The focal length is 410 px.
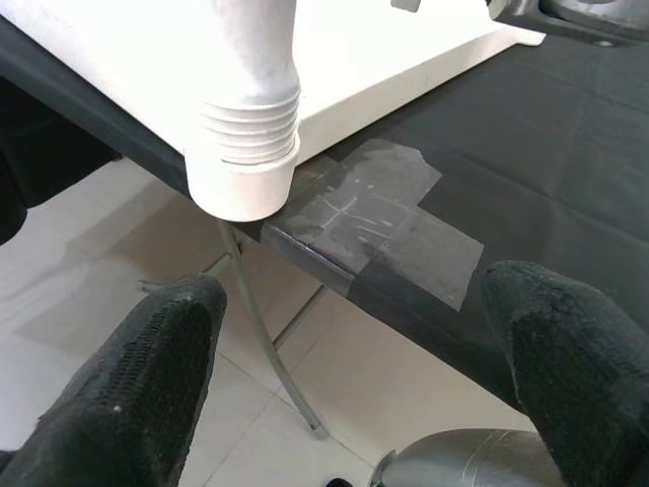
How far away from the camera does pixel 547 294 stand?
79 millimetres

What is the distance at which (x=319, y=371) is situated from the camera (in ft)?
2.96

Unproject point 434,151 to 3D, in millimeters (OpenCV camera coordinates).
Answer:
(81, -70, 325)

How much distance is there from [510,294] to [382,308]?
14.7 centimetres

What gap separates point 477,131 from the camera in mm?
360

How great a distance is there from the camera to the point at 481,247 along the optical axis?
26.4 centimetres

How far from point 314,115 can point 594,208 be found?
226 millimetres

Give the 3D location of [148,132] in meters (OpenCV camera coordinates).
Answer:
(-0.118, -0.070, 0.267)

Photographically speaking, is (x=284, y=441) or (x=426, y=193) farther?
(x=284, y=441)

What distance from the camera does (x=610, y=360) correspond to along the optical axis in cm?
6.3

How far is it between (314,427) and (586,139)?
68.8 centimetres

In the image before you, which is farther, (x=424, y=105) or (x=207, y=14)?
(x=424, y=105)

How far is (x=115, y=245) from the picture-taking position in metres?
0.96

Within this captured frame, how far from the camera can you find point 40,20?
27.5cm

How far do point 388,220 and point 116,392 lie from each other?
8.53 inches

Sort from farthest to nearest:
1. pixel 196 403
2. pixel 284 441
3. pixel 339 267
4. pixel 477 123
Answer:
pixel 284 441 → pixel 477 123 → pixel 339 267 → pixel 196 403

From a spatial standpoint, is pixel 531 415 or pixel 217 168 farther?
pixel 217 168

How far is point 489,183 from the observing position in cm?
31.2

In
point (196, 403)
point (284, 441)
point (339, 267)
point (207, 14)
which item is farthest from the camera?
point (284, 441)

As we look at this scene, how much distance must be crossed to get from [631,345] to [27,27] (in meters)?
0.38

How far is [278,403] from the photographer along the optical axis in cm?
84.5

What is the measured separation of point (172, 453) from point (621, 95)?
582 mm

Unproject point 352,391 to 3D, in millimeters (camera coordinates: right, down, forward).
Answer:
(46, 320, 890)
